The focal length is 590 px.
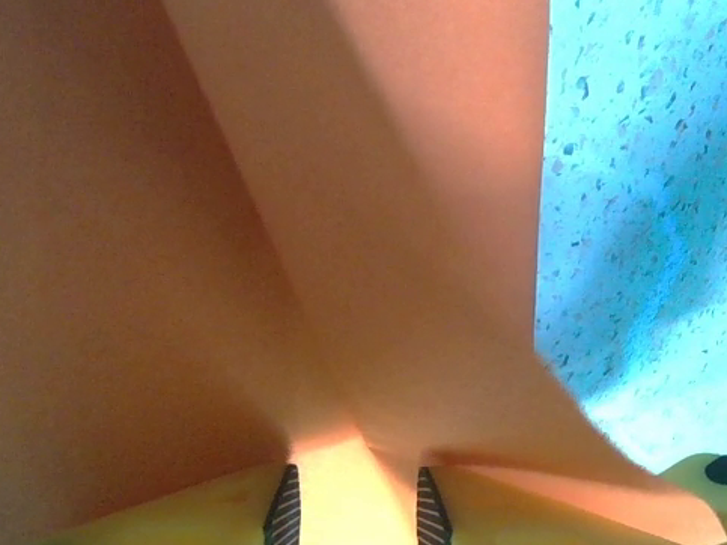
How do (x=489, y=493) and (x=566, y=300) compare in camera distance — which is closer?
(x=489, y=493)

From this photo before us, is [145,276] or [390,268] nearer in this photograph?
[145,276]

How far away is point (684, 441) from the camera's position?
0.223 meters

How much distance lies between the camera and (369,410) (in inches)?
3.83

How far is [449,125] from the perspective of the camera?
3.32 inches

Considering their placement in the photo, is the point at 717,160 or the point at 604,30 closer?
the point at 604,30

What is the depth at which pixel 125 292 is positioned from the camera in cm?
6.4

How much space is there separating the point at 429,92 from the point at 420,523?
6.4 centimetres

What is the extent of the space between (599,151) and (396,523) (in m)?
0.082

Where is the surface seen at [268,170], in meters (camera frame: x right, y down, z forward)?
(-0.011, -0.012, 0.069)

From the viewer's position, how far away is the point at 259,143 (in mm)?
67

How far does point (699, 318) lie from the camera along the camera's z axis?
0.587ft

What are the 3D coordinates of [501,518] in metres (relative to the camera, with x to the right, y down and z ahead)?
(0.017, 0.029, 0.070)

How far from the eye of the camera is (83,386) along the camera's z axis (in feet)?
0.214

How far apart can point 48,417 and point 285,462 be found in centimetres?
3.5

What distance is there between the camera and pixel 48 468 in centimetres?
6.7

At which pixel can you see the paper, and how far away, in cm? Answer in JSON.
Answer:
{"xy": [366, 187], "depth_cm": 8.0}
